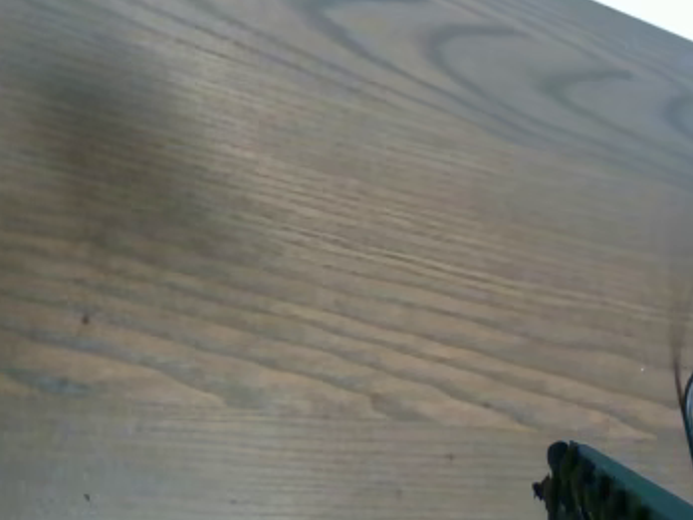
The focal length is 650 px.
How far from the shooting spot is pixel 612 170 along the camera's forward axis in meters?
0.503

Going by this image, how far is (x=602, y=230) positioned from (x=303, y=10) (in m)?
0.254

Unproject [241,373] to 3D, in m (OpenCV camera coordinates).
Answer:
(-0.051, 0.054, 0.308)

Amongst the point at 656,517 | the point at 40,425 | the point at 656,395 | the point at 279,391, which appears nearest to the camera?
the point at 656,517

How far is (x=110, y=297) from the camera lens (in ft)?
0.938

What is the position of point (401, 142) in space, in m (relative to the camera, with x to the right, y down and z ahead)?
(0.032, -0.073, 0.406)

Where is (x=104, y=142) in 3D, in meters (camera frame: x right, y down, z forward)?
(-0.120, -0.058, 0.307)

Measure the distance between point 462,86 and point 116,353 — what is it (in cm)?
29.6

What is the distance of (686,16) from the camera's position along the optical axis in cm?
59.1

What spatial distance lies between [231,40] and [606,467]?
1.080 feet

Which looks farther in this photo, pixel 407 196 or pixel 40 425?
pixel 407 196

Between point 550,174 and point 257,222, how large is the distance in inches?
9.05

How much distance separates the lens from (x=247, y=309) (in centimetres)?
31.9

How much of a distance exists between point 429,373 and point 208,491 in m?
0.138

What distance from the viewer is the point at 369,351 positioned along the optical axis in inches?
13.69

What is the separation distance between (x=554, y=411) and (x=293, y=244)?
0.614 feet

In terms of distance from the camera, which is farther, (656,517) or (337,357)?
(337,357)

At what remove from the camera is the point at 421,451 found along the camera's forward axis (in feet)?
1.133

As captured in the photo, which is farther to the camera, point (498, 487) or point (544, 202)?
point (544, 202)

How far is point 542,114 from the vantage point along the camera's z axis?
48.3cm

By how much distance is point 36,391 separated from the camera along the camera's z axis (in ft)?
0.848

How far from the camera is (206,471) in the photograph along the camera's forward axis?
0.934ft

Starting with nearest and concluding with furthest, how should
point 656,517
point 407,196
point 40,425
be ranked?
point 656,517 → point 40,425 → point 407,196
